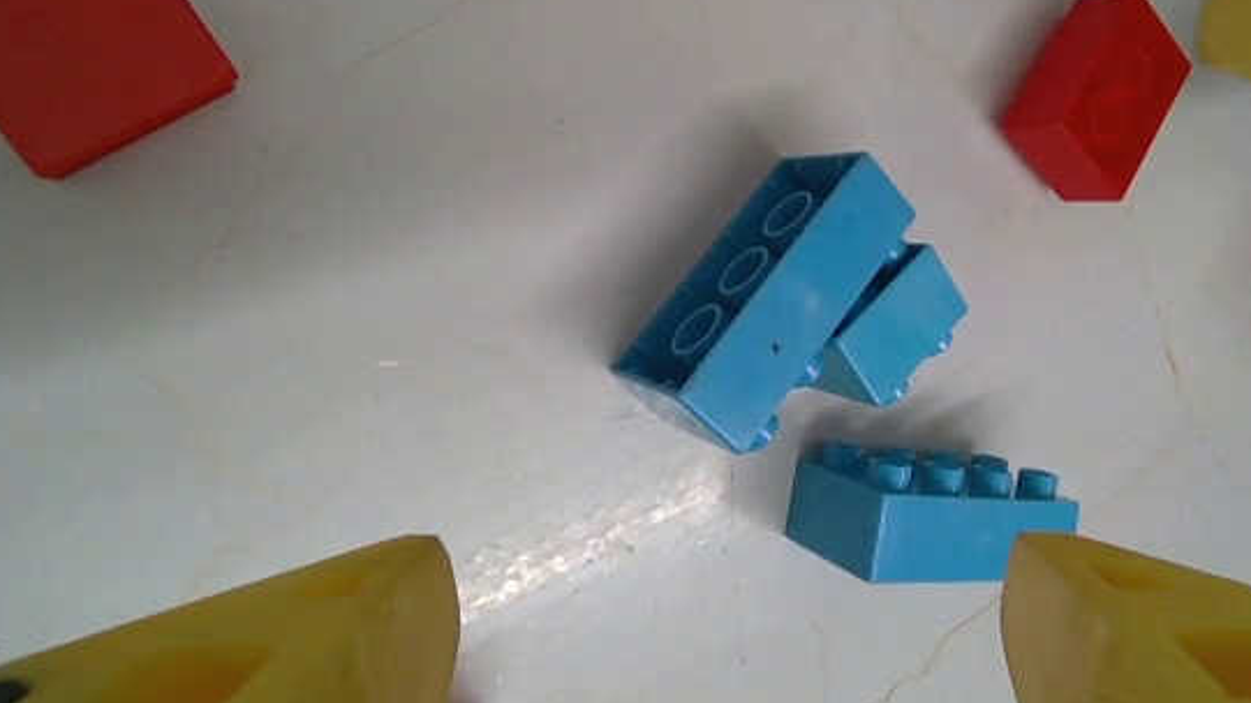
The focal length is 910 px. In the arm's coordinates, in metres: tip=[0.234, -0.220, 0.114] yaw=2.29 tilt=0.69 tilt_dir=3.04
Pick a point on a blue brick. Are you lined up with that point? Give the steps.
Blue brick: pixel (909, 308)
Spot straight below the gripper: (471, 424)
Offset right in the picture ≈ 0.083 m
Offset up in the picture ≈ 0.020 m
Picture right, in the arm's axes = (cos(yaw), sin(yaw)) = (cos(2.29), sin(2.29)) = (-0.659, 0.752)
Picture up, in the arm's axes = (-sin(yaw), cos(yaw)) = (-0.752, -0.659)
Move = offset right * picture right + offset up * picture up = 0.083 * (-0.659, 0.752) + 0.020 * (-0.752, -0.659) = (-0.070, 0.049) m
Goal = tip + move = (0.234, -0.220) + (-0.070, 0.049) = (0.164, -0.171) m
Length of the move = sqrt((-0.070)^2 + 0.049^2) = 0.085 m
Lined up (within 0.02 m)? 0.085 >= 0.02, so no
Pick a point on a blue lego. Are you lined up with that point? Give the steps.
Blue lego: pixel (900, 516)
Spot straight below the gripper: (471, 424)
Offset right in the picture ≈ 0.082 m
Offset up in the picture ≈ -0.024 m
Picture right, in the arm's axes = (cos(yaw), sin(yaw)) = (cos(2.29), sin(2.29)) = (-0.659, 0.752)
Picture up, in the arm's axes = (-sin(yaw), cos(yaw)) = (-0.752, -0.659)
Move = offset right * picture right + offset up * picture up = 0.082 * (-0.659, 0.752) + (-0.024) * (-0.752, -0.659) = (-0.036, 0.077) m
Goal = tip + move = (0.234, -0.220) + (-0.036, 0.077) = (0.198, -0.143) m
Length of the move = sqrt((-0.036)^2 + 0.077^2) = 0.085 m
Lined up (within 0.02 m)? 0.085 >= 0.02, so no
